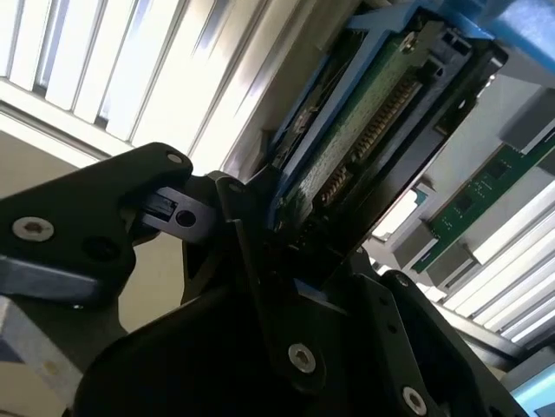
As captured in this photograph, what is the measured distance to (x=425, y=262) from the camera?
10.22 inches

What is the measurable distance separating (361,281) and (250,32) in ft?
0.556

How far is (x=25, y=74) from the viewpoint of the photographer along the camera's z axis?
0.737 ft

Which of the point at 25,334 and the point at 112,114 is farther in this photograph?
the point at 112,114

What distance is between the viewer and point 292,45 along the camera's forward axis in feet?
0.670

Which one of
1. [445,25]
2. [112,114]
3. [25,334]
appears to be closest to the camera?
[25,334]

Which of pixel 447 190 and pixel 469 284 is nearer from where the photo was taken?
pixel 447 190

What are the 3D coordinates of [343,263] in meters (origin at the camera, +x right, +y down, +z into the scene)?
(0.023, 0.019, 0.115)

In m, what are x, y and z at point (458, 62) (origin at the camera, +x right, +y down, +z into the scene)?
(0.047, -0.037, 0.088)

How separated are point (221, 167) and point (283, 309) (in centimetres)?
19.3

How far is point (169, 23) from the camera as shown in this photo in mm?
206

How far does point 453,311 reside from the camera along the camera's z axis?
1.070 feet

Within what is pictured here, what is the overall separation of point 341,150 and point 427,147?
0.086 ft

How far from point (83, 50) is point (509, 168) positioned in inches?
11.22

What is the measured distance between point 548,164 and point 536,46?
0.198 metres

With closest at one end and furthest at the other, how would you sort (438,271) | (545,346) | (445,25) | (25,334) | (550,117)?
(25,334), (445,25), (550,117), (438,271), (545,346)

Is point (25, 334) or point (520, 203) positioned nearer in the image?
point (25, 334)

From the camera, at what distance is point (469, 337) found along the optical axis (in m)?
0.347

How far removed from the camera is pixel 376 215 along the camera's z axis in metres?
0.102

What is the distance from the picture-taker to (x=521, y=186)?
0.800 feet

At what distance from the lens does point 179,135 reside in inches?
9.61

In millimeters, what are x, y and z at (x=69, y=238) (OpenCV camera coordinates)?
(-41, 6, 68)

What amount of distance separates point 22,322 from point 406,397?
0.240 ft
